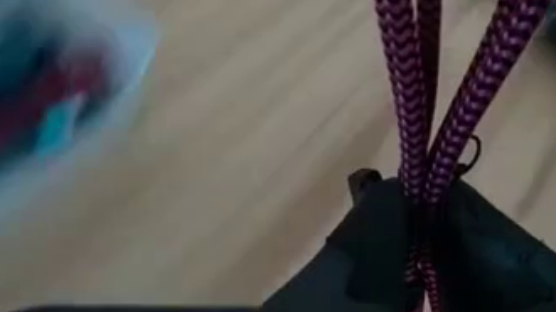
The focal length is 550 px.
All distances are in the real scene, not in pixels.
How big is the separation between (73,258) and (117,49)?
12.3 cm

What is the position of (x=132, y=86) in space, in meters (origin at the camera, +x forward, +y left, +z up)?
(0.325, 0.081, 0.040)

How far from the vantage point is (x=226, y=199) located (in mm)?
377

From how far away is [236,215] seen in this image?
37.4cm

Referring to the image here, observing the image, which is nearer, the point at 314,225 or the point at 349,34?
the point at 314,225

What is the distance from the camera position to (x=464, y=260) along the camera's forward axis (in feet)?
0.249

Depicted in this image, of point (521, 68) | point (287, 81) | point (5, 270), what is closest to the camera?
point (5, 270)

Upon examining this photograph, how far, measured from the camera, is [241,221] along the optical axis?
0.373 m

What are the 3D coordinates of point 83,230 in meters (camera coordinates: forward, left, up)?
(0.351, 0.112, -0.043)

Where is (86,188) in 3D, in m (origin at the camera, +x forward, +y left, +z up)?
(0.361, 0.114, -0.019)

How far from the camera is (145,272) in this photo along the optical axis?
0.348 m

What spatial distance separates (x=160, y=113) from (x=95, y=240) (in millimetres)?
93

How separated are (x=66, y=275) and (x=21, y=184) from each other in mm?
61

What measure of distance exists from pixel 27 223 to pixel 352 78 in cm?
24.2

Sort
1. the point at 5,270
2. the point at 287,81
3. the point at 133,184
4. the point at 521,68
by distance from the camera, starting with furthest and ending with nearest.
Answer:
the point at 521,68
the point at 287,81
the point at 133,184
the point at 5,270

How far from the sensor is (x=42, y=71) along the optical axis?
0.362m

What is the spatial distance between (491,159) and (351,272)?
15.68 inches

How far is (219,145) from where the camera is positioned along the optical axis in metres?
0.391

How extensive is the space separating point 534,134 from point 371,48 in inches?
6.42

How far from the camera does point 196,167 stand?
0.381 m

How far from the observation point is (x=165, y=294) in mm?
346

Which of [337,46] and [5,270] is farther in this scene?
[337,46]

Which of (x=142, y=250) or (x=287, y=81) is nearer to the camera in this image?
(x=142, y=250)
